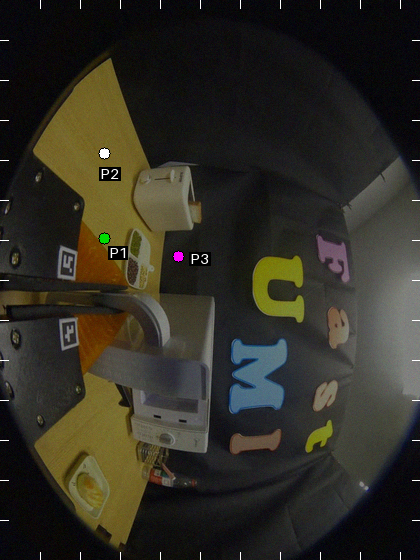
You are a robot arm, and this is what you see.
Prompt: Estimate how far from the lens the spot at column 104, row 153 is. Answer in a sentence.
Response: Relative to the camera, the spot at column 104, row 153 sits at a depth of 10.3 inches.

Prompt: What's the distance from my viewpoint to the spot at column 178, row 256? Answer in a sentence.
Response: The camera depth at the spot at column 178, row 256 is 32.3 inches.

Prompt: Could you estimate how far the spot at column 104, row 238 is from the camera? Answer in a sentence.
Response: The spot at column 104, row 238 appears at a camera distance of 12.7 inches.

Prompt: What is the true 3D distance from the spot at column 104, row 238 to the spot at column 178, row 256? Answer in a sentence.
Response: A string stretched from the spot at column 104, row 238 to the spot at column 178, row 256 would measure 19.8 inches.

